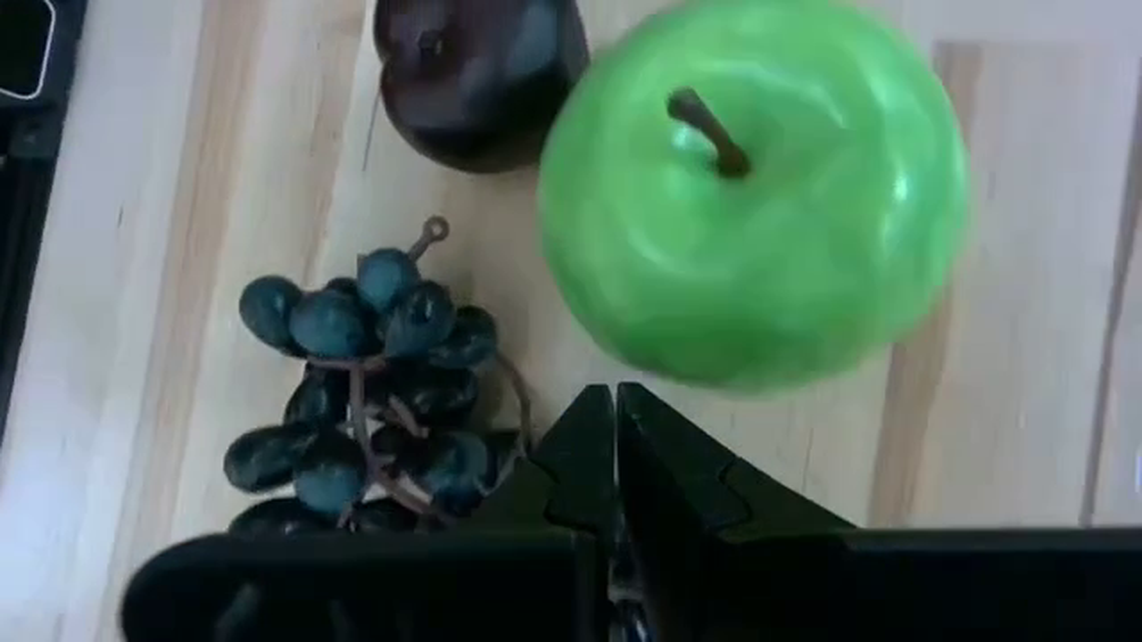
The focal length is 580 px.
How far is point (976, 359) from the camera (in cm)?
14.0
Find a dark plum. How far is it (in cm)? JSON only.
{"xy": [479, 63], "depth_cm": 13.3}
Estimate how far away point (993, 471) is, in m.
0.14
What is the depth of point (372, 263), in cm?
15.1
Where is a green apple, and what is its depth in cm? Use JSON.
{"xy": [759, 186], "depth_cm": 9.5}
